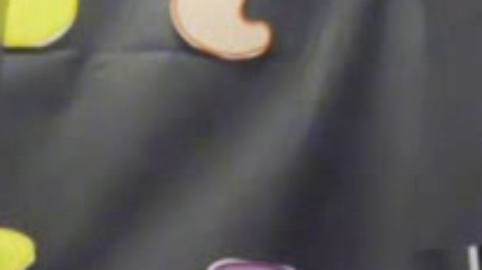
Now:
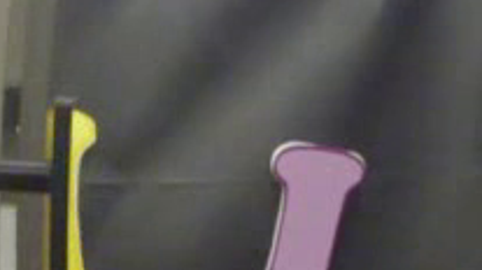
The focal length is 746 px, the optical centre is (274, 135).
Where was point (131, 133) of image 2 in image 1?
[69, 252]
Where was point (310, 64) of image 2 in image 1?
[243, 181]
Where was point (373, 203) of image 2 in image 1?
out of view
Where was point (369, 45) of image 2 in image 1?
[300, 161]
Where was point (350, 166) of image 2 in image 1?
out of view
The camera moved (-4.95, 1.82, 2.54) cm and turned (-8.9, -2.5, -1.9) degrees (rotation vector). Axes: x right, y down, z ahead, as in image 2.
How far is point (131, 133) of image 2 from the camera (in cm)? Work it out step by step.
Same point in image 1: (69, 252)
Lens distortion: too large to triangulate
Depth by eye ≈ 96.3 cm
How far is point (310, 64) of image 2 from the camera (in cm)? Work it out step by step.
Same point in image 1: (243, 181)
Lens distortion: too large to triangulate
Depth by eye ≈ 105.2 cm
